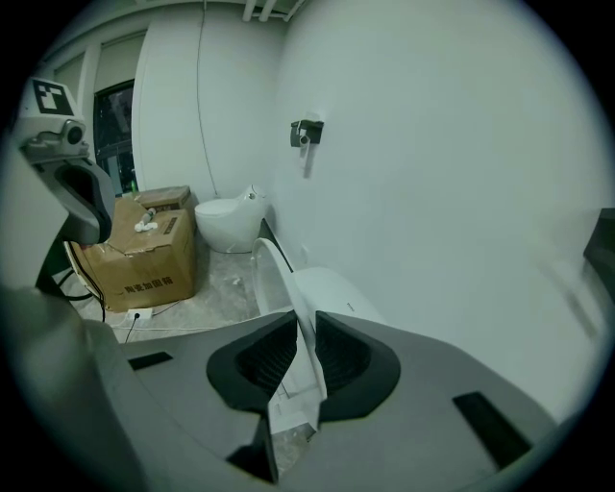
Query: How much farther off is pixel (x=225, y=264) than pixel (x=349, y=136)?
A: 3004 millimeters B: 353 millimeters C: 720 millimeters D: 1471 millimeters
Result: C: 720 millimeters
Query: Compare the depth of pixel (x=365, y=120) and pixel (x=287, y=216); which is closer to the camera?
A: pixel (x=287, y=216) B: pixel (x=365, y=120)
Result: B: pixel (x=365, y=120)
Query: State how much farther from the camera pixel (x=285, y=241) is than pixel (x=381, y=269).
A: 1499 millimeters B: 815 millimeters C: 5074 millimeters D: 2758 millimeters
Result: B: 815 millimeters
Query: At what distance from the camera does pixel (x=375, y=262) appear?
A: 469 millimeters B: 241 millimeters C: 912 millimeters
Result: A: 469 millimeters
